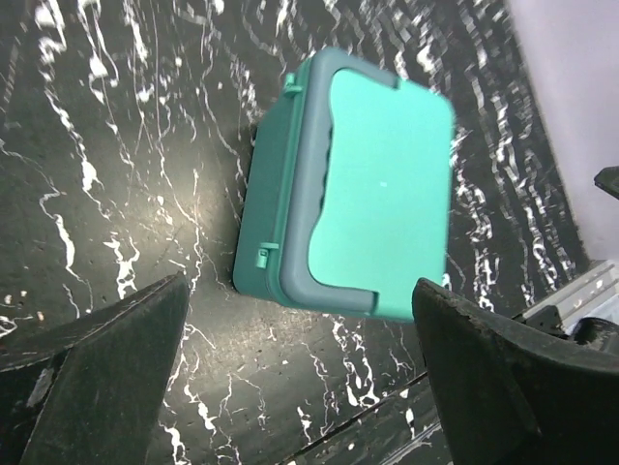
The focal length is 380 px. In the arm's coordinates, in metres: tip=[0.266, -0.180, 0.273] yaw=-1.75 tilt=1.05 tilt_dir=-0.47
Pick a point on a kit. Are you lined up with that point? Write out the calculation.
Kit: pixel (377, 184)
Going straight down, the gripper lands at: (186, 280)
Error right in the picture ≈ 0.121 m
Error up in the picture ≈ 0.078 m
Picture right, in the arm's axes = (cos(yaw), sin(yaw)) = (cos(-1.75), sin(-1.75)) = (-0.178, -0.984)
Picture up, in the arm's axes = (-sin(yaw), cos(yaw)) = (0.984, -0.178)
Move = error right · picture right + error up · picture up = 0.121 · (-0.178, -0.984) + 0.078 · (0.984, -0.178) = (0.055, -0.133) m
Goal = tip + move = (0.266, -0.180) + (0.055, -0.133) = (0.321, -0.313) m
Distance to move = √(0.055² + (-0.133)²) = 0.144 m
Lined up (within 0.02 m)? 0.144 ≥ 0.02, so no
